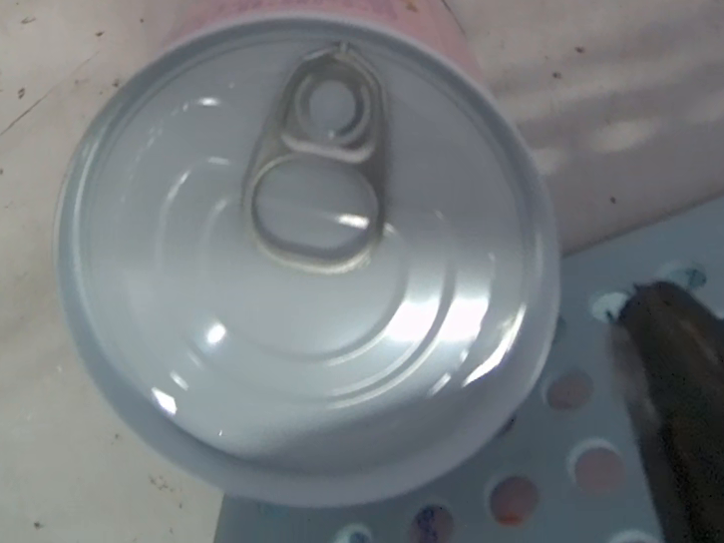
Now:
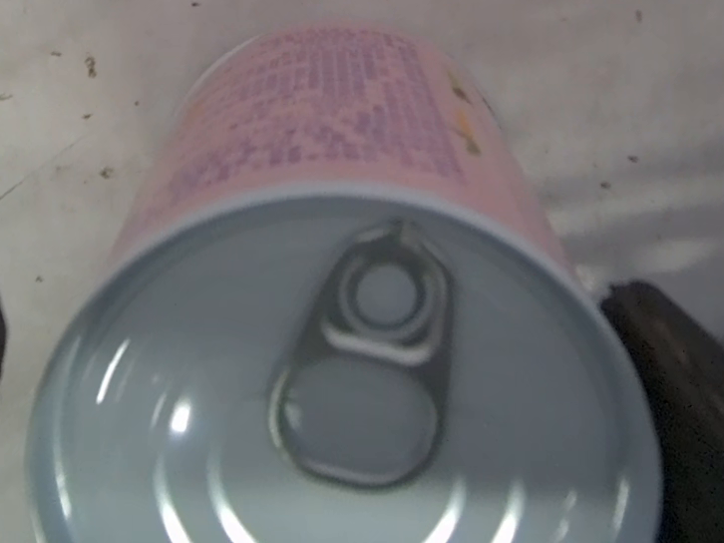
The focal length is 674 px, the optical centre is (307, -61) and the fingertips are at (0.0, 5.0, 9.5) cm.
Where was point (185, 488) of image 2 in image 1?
[181, 277]
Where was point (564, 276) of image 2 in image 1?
[473, 82]
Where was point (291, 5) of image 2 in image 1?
out of view
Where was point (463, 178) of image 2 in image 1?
[395, 16]
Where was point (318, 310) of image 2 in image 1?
[278, 124]
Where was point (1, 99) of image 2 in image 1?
[25, 22]
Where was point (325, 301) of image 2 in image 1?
[283, 116]
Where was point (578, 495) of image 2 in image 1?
[497, 253]
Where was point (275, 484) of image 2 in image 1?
[254, 270]
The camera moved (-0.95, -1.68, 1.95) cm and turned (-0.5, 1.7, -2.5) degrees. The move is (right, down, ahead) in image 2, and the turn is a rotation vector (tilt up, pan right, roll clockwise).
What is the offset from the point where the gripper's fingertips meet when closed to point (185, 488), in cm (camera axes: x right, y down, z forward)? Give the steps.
Same point in image 1: (181, 277)
Lens distortion: small
Without the rotation = (181, 277) rotated by (0.5, -1.7, 2.5) degrees = (146, 266)
Parallax in y = 266 - 488 = -222 px
Pixels from centre = 266 - (-61) = 327 px
Depth = (focal length * move down - pixels from centre * move ahead) / parallax = (674 * (-1.68) - 327 * 1.95) / (-222) = (-1132.32 - 637.65) / (-222) = -1769.97 / (-222) = 8.0 cm
Right of the camera ≈ -1.4 cm
Down from the camera ≈ 6.1 cm
Offset = (right, down, depth) - fingertips = (-1.4, 6.1, 8.0) - (0.0, 5.0, 9.5) = (-1.4, 1.1, -1.5) cm
Between the fingers? yes
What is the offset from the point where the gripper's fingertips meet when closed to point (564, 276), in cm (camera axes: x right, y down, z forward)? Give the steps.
Same point in image 1: (473, 82)
Lens distortion: small
Without the rotation = (473, 82) rotated by (0.5, -1.7, 2.5) degrees = (445, 82)
Parallax in y = 82 - 276 = -194 px
Pixels from centre = 82 - (-61) = 143 px
Depth = (focal length * move down - pixels from centre * move ahead) / parallax = (674 * (-1.68) - 143 * 1.95) / (-194) = (-1132.32 - 278.85) / (-194) = -1411.17 / (-194) = 7.3 cm
Right of the camera ≈ 2.8 cm
Down from the camera ≈ 3.4 cm
Offset = (right, down, depth) - fingertips = (2.8, 3.4, 7.3) - (0.0, 5.0, 9.5) = (2.8, -1.6, -2.2) cm
Between the fingers? no
